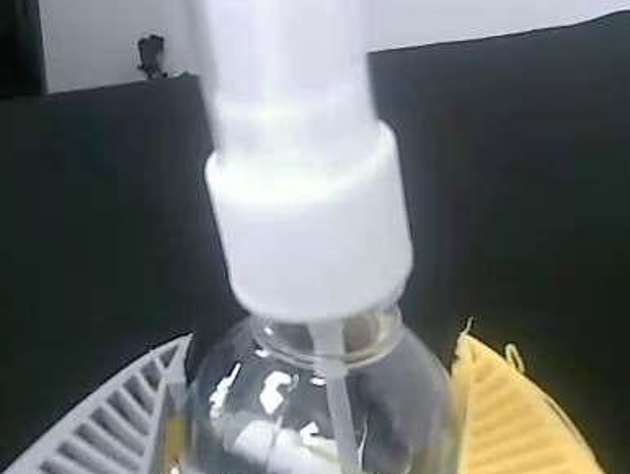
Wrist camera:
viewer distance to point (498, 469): 3.8 in
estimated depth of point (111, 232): 15.2 in
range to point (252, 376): 4.3 in
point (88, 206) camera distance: 15.9 in
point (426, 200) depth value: 17.6 in
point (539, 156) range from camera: 20.2 in
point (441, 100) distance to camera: 22.8 in
